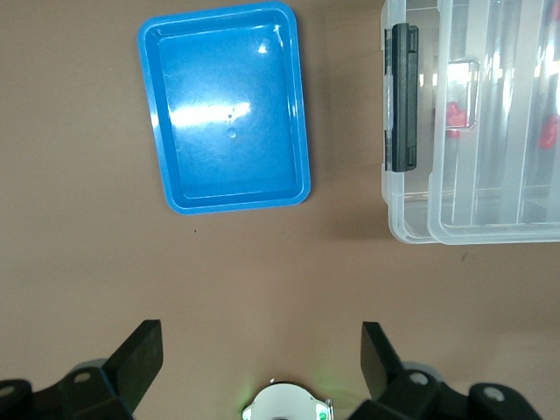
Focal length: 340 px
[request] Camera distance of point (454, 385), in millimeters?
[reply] 720 mm
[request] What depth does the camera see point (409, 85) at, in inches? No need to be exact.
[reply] 17 in
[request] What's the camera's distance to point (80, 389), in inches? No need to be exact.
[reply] 4 in
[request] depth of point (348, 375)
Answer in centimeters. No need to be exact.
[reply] 72 cm
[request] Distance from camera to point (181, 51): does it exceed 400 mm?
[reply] yep
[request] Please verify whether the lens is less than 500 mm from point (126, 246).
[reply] nope
